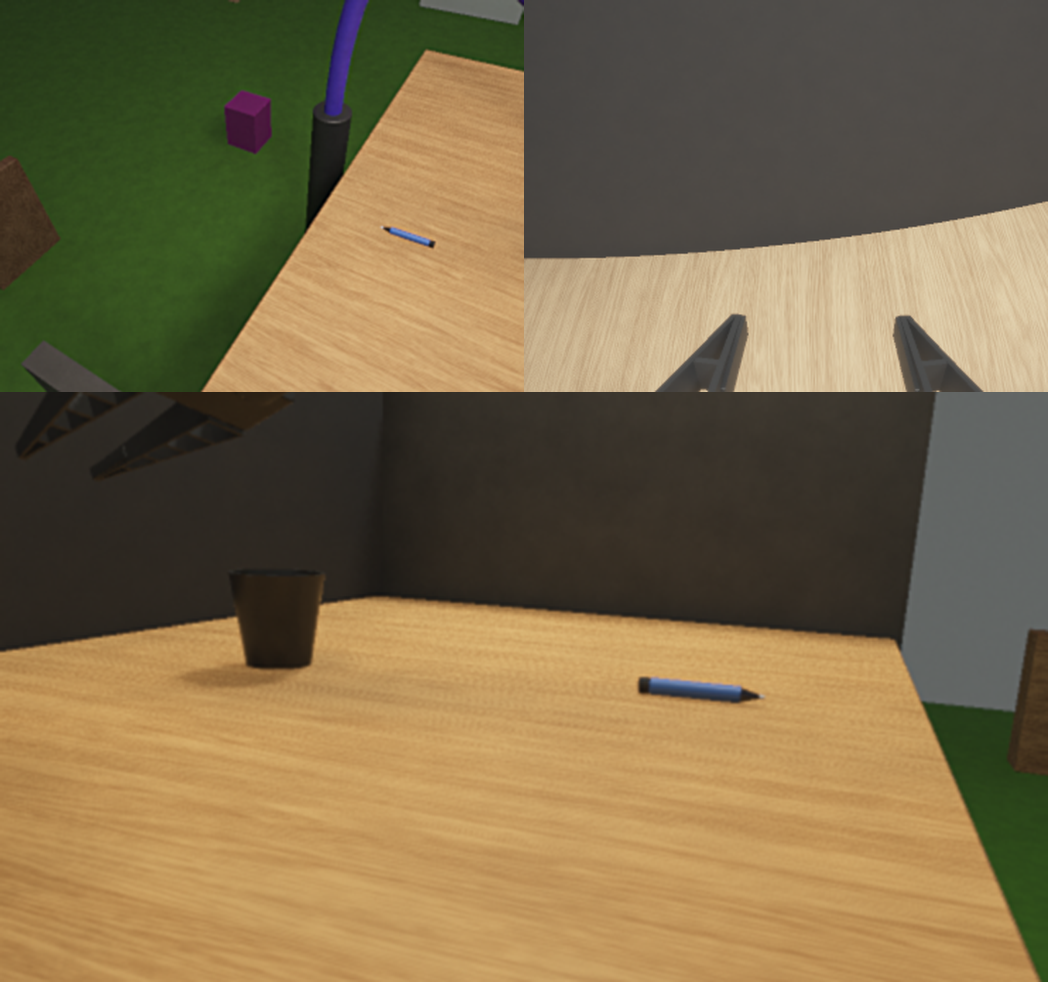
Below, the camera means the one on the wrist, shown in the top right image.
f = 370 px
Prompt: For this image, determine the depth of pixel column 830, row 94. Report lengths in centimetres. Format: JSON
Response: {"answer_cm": 22.2}

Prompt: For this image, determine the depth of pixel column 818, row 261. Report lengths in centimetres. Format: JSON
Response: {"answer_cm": 32.2}

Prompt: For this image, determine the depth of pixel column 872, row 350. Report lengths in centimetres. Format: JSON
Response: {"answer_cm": 25.4}

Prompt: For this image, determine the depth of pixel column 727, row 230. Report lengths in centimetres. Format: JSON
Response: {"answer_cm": 33.2}

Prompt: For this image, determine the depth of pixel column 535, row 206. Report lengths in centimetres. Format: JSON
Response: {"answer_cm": 33.2}

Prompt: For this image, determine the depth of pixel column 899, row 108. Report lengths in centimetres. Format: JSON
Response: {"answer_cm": 22.6}

